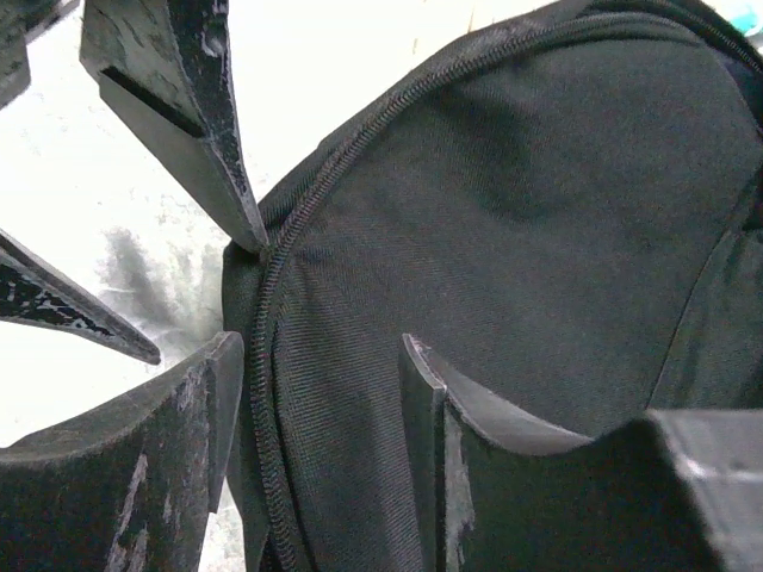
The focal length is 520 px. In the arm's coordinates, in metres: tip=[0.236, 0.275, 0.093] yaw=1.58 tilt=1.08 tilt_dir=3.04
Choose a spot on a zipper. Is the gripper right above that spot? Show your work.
Zipper: pixel (581, 29)
Going straight down, the gripper lands at: (311, 352)
Offset right in the picture ~ 0.092 m
Offset up in the picture ~ 0.114 m
Picture right, in the arm's axes = (cos(yaw), sin(yaw)) = (cos(1.58), sin(1.58)) = (-0.009, 1.000)
Picture up, in the arm's axes = (-sin(yaw), cos(yaw)) = (-1.000, -0.009)
Move = offset right * picture right + offset up * picture up = 0.092 * (-0.009, 1.000) + 0.114 * (-1.000, -0.009) = (-0.115, 0.091) m
New position = tip + move = (0.236, 0.275) + (-0.115, 0.091) = (0.121, 0.366) m
Distance to move = sqrt((-0.115)**2 + 0.091**2) = 0.147 m
Lined up (within 0.02 m)? 0.147 >= 0.02, so no
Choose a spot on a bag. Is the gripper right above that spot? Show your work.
Bag: pixel (559, 215)
Going straight down, the gripper lands at: (311, 352)
Offset right in the picture ~ 0.111 m
Offset up in the picture ~ 0.062 m
Picture right, in the arm's axes = (cos(yaw), sin(yaw)) = (cos(1.58), sin(1.58)) = (-0.009, 1.000)
Picture up, in the arm's axes = (-sin(yaw), cos(yaw)) = (-1.000, -0.009)
Move = offset right * picture right + offset up * picture up = 0.111 * (-0.009, 1.000) + 0.062 * (-1.000, -0.009) = (-0.063, 0.110) m
New position = tip + move = (0.236, 0.275) + (-0.063, 0.110) = (0.173, 0.385) m
Distance to move = sqrt((-0.063)**2 + 0.110**2) = 0.127 m
Lined up (within 0.02 m)? 0.127 >= 0.02, so no
